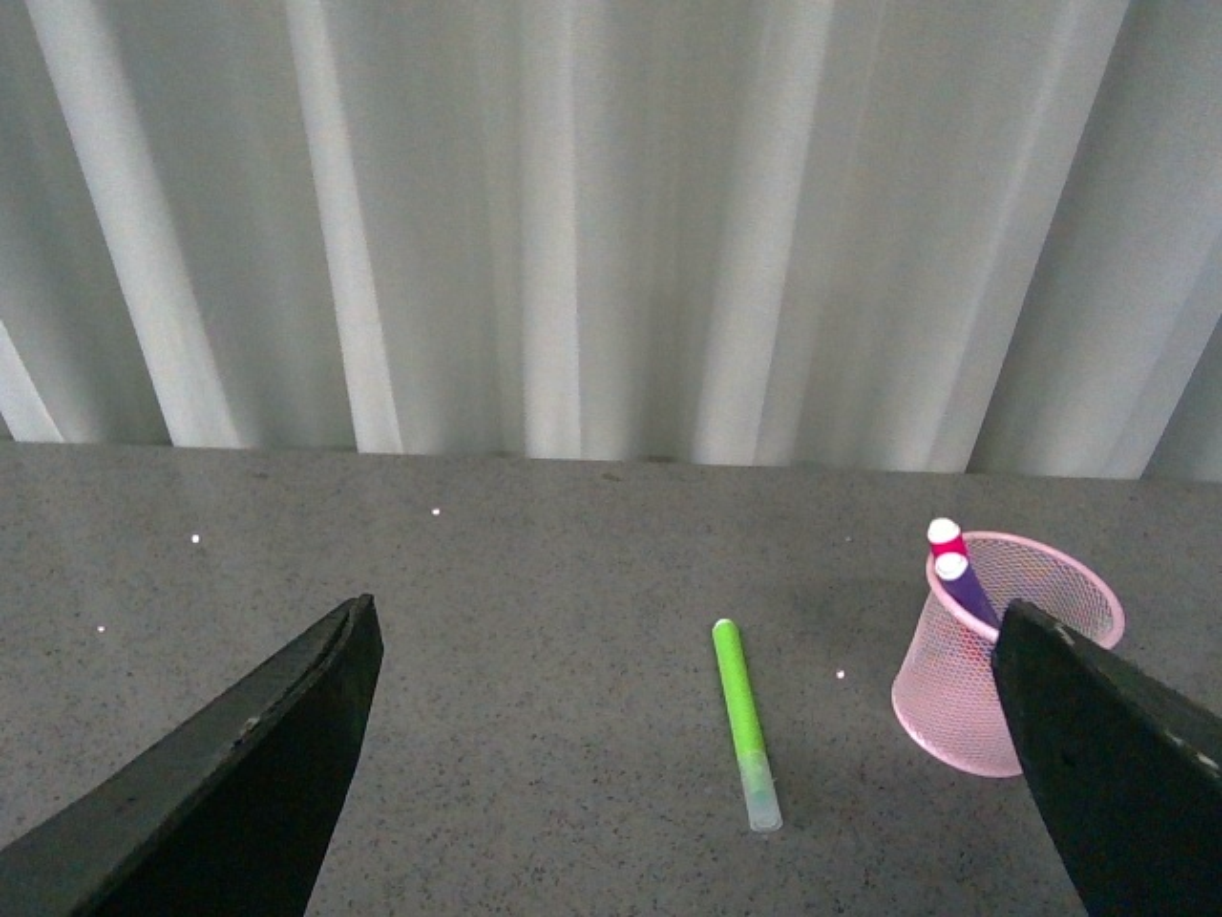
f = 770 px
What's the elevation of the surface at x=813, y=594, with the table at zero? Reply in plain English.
Its height is 0 mm.
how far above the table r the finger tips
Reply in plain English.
I'd estimate 266 mm.
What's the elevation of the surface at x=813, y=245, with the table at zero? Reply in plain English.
Its height is 193 mm.
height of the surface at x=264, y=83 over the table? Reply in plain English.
Its height is 281 mm.
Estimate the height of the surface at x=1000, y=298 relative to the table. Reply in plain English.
Its height is 160 mm.
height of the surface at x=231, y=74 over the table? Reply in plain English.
Its height is 286 mm.
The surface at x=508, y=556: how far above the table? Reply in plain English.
Its height is 0 mm.
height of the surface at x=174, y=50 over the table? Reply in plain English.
Its height is 300 mm.
